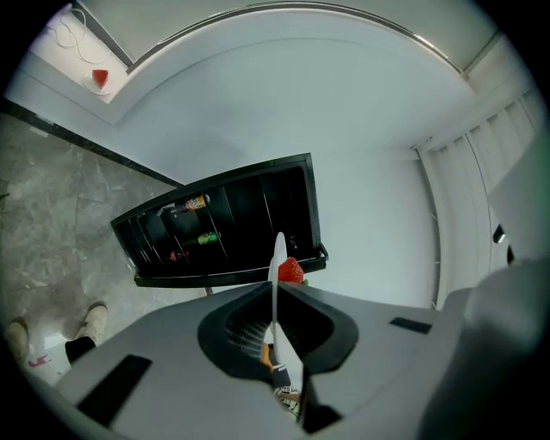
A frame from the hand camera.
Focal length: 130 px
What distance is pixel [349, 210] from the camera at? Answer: Approx. 41.8 inches
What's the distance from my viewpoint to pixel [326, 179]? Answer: Approx. 43.5 inches
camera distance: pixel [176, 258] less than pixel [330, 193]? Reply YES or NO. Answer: YES
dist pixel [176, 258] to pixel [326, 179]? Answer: Approx. 49.5 inches
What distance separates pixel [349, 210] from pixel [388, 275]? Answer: Approx. 30.2 inches
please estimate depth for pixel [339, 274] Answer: Approx. 40.3 inches
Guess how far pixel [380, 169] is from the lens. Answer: Approx. 41.5 inches
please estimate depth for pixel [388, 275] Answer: Approx. 37.9 inches
